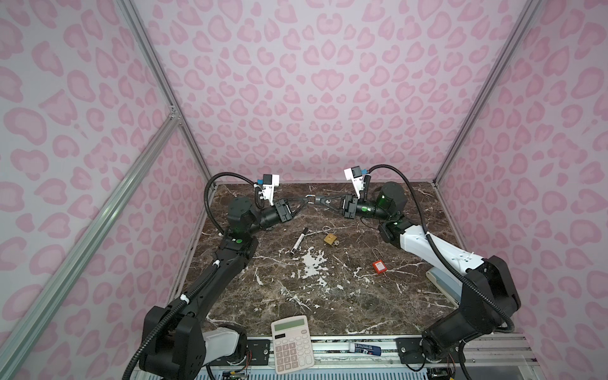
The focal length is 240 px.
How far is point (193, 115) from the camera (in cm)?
97.8
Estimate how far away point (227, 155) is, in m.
1.148
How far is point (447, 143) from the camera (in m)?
1.093
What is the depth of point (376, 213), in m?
0.666
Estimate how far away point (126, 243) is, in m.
0.728
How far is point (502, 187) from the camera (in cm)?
86.4
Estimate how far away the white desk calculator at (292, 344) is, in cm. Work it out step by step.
Real size ≈ 11.8 cm
Endpoints: (273, 347), (310, 341)
Apparent size = √((310 - 273)² + (347 - 341)²) = 37 px
Distance from the camera = focal length × real size / apparent size = 240 × 11.8 / 37 = 76.5 cm
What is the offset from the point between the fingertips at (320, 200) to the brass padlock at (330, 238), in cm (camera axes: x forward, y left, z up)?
30.1, -5.2, -15.9
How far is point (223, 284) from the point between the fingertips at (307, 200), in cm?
31.5
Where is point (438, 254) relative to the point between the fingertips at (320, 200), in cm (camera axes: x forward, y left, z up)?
-20.1, -24.0, -11.5
